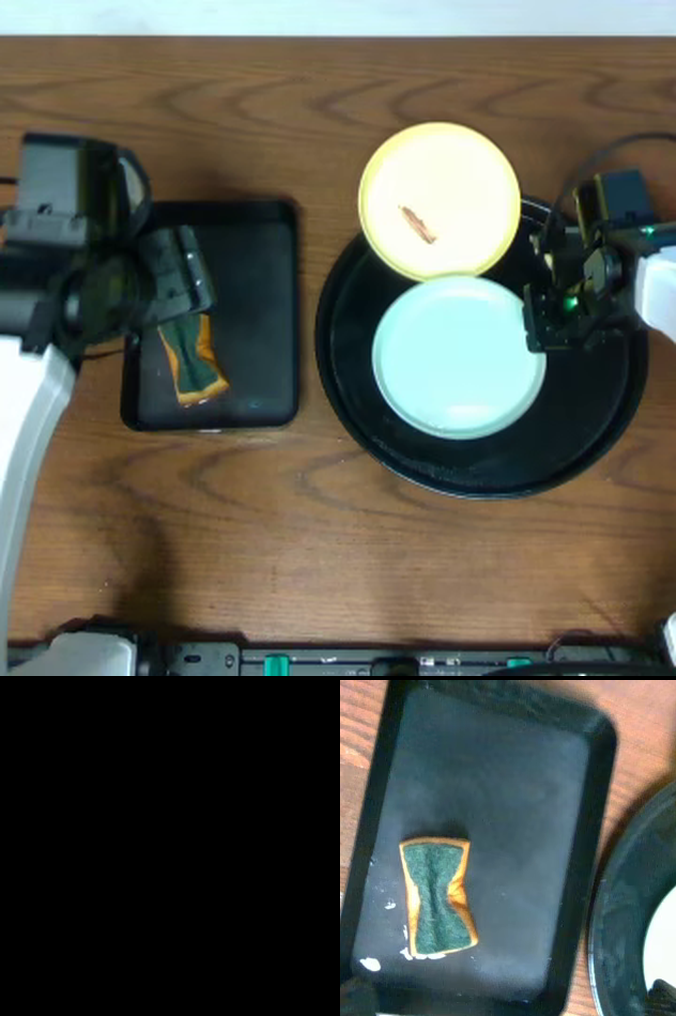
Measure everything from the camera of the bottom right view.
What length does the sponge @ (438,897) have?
Around 9.4 centimetres long.

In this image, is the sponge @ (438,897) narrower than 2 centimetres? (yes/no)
no

